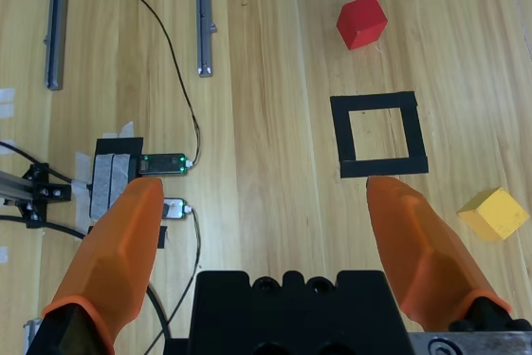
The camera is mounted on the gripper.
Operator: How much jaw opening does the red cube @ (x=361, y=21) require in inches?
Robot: 2.1 in
